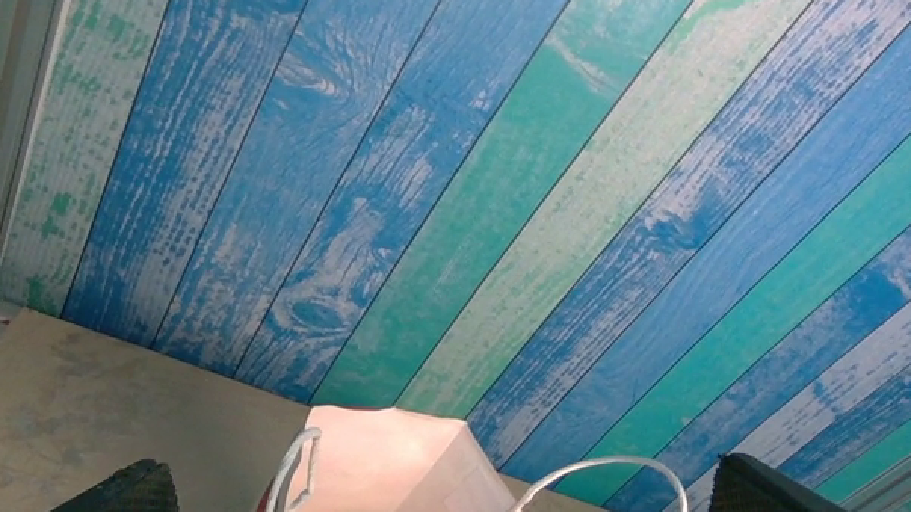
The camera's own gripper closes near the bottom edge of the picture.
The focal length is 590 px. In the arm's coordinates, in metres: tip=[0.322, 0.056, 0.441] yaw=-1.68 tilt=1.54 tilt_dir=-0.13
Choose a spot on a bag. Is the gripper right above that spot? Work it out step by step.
Bag: pixel (405, 509)
Going straight down, the gripper lands: below the picture
Offset right in the picture ≈ 0.117 m
Offset up in the picture ≈ 0.227 m
Picture right, in the arm's axes = (cos(yaw), sin(yaw)) = (cos(-1.68), sin(-1.68)) = (-0.109, -0.994)
Picture up, in the arm's axes = (-sin(yaw), cos(yaw)) = (0.994, -0.109)
Move = offset right · picture right + offset up · picture up = 0.117 · (-0.109, -0.994) + 0.227 · (0.994, -0.109) = (0.213, -0.141) m
New position = tip + move = (0.322, 0.056) + (0.213, -0.141) = (0.535, -0.085) m
Length of the move = √(0.213² + (-0.141)²) = 0.255 m
Lined up (within 0.02 m)? 0.255 ≥ 0.02, so no
